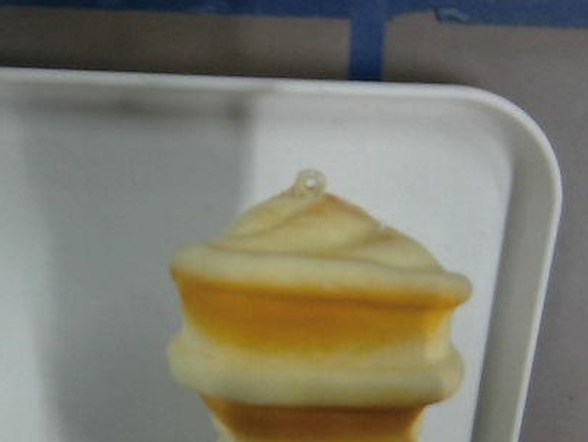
Nearer to camera: the spot at column 457, row 300, or the spot at column 31, row 300? Return JSON.
Answer:
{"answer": "spot at column 457, row 300"}
Find the depth of the spot at column 416, row 154. (Unit: cm) Return JSON.
Answer:
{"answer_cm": 20.3}
Give me the range from the camera to the spot at column 439, row 258. (Unit: cm) Return JSON.
Answer:
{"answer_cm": 21.4}
